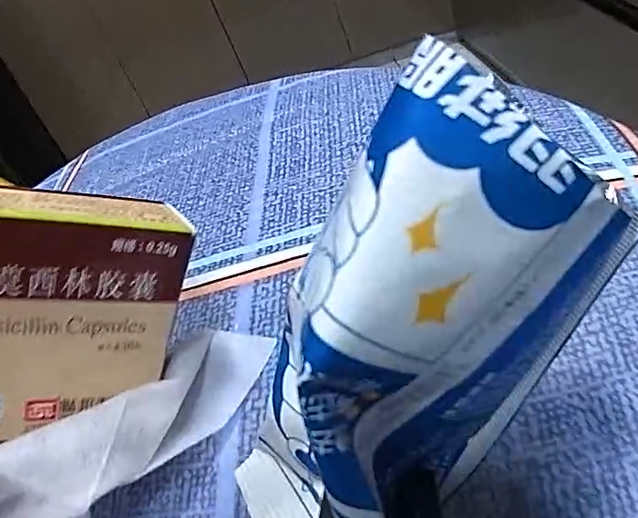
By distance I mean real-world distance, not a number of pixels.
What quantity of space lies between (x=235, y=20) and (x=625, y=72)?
1084 millimetres

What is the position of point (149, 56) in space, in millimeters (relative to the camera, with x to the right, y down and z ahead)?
(-492, -591, 1500)

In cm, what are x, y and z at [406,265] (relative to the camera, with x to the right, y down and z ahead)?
(1.2, 0.1, 8.0)

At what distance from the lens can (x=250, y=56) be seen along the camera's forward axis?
5.101ft

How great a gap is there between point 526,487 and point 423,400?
0.06 m

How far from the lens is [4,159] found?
1507mm

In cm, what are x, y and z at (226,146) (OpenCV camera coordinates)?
(-5.3, -6.4, 31.0)

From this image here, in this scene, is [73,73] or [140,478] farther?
[73,73]

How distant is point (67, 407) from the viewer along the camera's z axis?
0.518ft

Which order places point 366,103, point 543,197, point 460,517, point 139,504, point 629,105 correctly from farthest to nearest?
point 629,105, point 366,103, point 139,504, point 460,517, point 543,197

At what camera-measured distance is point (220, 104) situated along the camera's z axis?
0.36 m

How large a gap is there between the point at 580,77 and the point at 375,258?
1003 mm

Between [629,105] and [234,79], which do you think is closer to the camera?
[629,105]

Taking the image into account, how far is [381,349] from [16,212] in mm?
110

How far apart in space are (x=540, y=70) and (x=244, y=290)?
1074 millimetres

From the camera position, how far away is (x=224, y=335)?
205mm

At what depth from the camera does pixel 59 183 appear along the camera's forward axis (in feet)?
1.22

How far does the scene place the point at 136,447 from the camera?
15.7 centimetres

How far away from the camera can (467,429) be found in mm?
100

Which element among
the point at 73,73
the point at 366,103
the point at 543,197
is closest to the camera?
the point at 543,197

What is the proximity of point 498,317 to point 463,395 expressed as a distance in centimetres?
1.7

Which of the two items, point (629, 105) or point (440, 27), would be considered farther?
point (440, 27)

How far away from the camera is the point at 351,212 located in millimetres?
84
